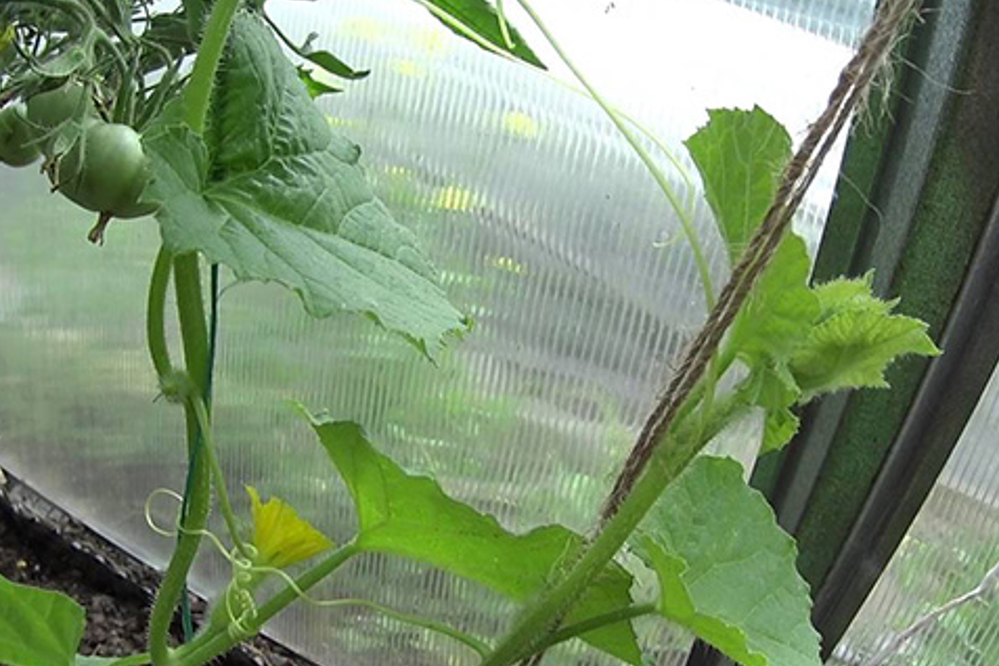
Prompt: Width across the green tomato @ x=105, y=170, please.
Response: About 4.4 centimeters.

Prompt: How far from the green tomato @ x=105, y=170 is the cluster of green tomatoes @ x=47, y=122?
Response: About 7.0 centimeters apart.

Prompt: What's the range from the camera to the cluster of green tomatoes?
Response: Roughly 89.6 centimeters.

